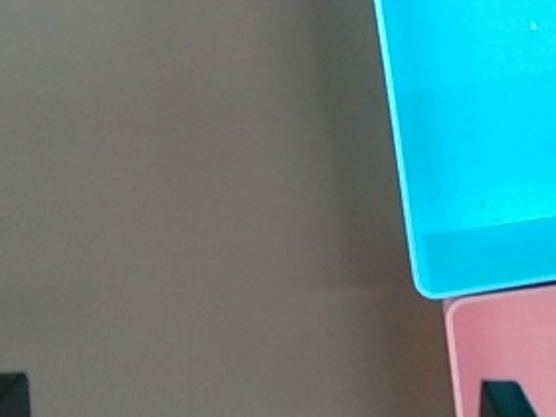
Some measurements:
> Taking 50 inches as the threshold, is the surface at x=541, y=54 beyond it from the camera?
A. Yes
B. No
B. No
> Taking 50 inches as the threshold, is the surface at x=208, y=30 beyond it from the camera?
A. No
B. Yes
A. No
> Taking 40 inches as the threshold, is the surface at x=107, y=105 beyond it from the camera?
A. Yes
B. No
B. No
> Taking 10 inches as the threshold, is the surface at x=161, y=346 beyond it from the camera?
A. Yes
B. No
A. Yes
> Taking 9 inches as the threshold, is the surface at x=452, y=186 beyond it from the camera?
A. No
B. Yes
B. Yes
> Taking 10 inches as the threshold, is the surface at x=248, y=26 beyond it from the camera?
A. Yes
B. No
A. Yes
